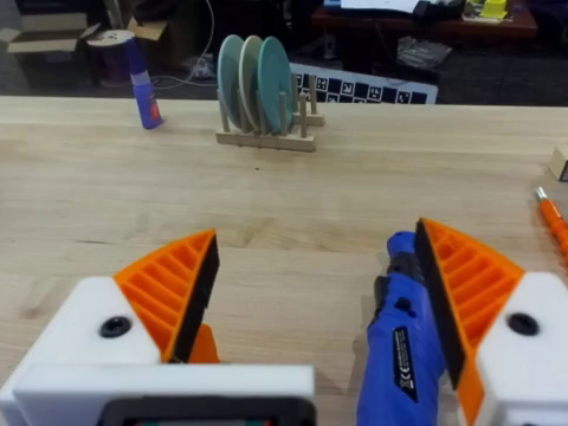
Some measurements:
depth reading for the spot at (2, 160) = 56 centimetres
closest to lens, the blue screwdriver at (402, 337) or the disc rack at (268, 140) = the blue screwdriver
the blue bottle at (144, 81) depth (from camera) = 57 centimetres
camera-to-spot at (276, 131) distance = 54 centimetres
